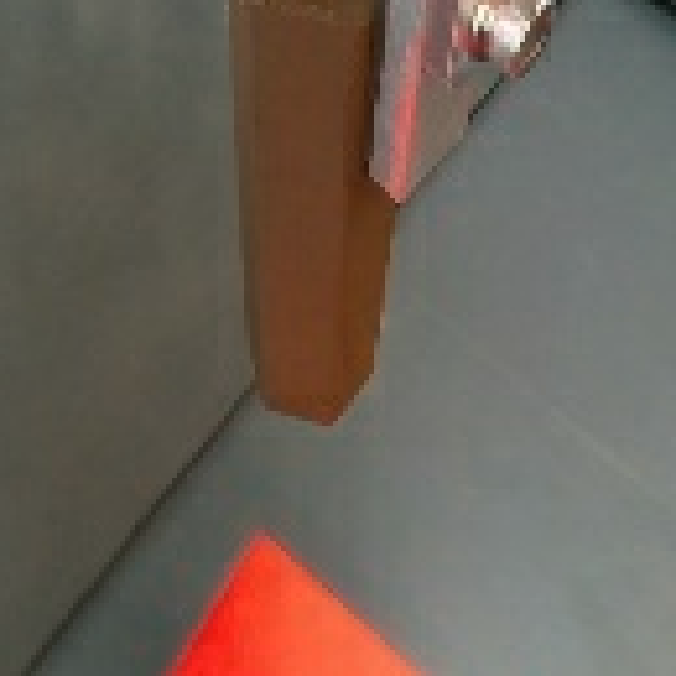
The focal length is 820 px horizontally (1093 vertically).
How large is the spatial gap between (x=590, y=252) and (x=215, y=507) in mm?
219

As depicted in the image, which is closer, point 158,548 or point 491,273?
point 158,548

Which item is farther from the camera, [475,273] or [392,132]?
[475,273]

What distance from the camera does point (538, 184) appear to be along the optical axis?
45.4 centimetres

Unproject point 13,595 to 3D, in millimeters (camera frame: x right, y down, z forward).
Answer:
(-125, 74, 314)

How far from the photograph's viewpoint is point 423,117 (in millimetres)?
123

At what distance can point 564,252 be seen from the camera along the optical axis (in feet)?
1.421

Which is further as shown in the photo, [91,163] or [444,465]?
[444,465]

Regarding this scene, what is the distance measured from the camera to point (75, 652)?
329 mm

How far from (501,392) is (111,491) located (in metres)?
0.182

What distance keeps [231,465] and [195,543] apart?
1.24 inches

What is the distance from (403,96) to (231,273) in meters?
0.257

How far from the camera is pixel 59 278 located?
0.321 m

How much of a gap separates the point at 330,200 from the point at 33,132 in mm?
213

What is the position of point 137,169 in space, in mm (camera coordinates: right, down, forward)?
(-85, -54, 340)

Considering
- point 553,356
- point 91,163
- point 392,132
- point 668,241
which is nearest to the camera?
point 392,132

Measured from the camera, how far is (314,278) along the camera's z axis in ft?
0.520

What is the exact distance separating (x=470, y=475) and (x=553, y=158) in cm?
16.4

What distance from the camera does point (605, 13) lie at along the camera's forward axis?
0.526 m

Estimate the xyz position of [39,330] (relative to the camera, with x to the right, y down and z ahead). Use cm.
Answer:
(-11.8, -0.2, 31.6)

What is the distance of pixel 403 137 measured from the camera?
12.4cm

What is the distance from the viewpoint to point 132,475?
34.4 cm

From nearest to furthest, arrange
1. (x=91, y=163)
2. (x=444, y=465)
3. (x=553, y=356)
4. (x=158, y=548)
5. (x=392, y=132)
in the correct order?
(x=392, y=132) < (x=91, y=163) < (x=158, y=548) < (x=444, y=465) < (x=553, y=356)
